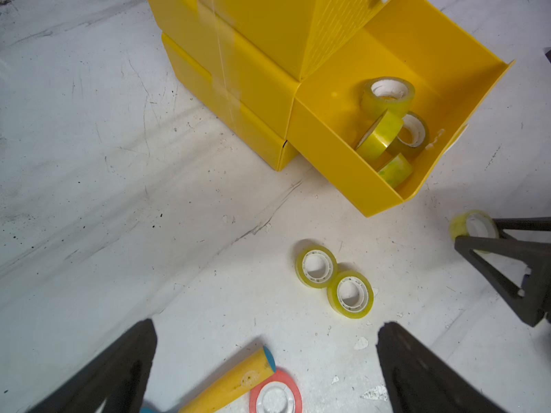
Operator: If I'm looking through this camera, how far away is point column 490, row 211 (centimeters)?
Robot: 33.2 centimeters, roughly.
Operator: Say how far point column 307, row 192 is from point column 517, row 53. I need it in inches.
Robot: I get 18.8 inches.
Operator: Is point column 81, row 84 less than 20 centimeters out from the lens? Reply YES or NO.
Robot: NO
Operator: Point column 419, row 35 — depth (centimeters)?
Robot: 25.5 centimeters from the camera.
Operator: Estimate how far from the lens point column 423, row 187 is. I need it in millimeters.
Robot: Depth: 333 millimeters.
